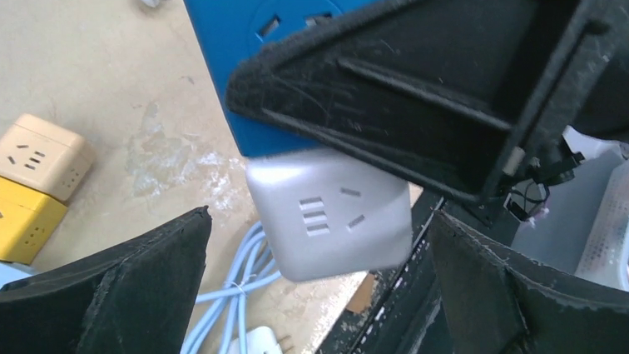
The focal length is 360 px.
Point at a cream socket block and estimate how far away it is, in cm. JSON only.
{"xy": [41, 156], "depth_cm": 30.9}
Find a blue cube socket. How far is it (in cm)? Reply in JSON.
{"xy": [256, 0], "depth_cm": 9.9}
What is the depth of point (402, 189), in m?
0.13
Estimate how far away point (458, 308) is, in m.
0.11
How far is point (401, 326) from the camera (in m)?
0.45
